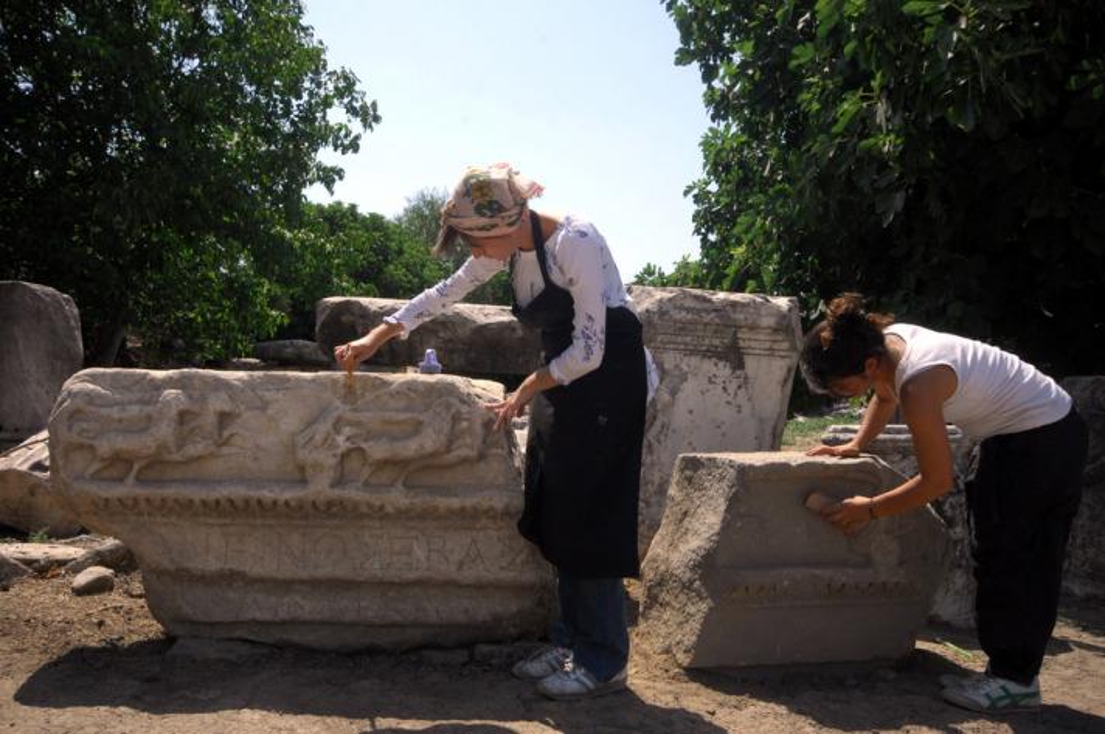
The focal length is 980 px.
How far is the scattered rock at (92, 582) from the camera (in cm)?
393.2
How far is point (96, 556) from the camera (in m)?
4.355
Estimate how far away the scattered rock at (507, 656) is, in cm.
323.4
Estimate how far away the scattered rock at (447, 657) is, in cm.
322.7
